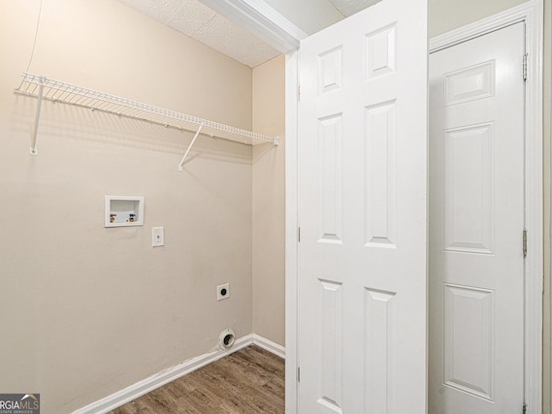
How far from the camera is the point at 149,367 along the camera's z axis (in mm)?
1937

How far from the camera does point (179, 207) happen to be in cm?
211

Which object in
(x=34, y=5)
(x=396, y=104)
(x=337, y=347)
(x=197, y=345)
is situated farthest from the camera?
(x=197, y=345)

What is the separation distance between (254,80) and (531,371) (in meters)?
2.79

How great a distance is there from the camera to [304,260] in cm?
143

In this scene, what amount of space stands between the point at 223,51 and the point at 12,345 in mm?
2428

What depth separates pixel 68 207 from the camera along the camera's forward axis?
164 centimetres

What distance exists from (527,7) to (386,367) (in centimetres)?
174

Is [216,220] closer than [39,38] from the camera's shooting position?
No

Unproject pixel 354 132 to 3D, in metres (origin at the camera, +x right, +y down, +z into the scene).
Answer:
(0.37, -0.34, 1.22)

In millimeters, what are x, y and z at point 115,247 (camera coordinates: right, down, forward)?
(-1038, 266, 1806)

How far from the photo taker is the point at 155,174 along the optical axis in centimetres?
198

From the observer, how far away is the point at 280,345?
2334 mm

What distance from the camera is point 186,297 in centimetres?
213

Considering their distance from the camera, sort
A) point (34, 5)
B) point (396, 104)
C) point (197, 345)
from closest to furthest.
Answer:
point (396, 104), point (34, 5), point (197, 345)

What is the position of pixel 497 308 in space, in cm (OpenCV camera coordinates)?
(108, 50, 125)

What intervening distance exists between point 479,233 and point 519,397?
76 centimetres

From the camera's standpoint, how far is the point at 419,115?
3.37 ft

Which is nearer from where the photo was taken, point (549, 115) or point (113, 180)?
point (549, 115)

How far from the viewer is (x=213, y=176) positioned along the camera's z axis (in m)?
2.31

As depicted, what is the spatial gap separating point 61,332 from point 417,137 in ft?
6.98

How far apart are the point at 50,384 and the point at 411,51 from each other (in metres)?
2.46
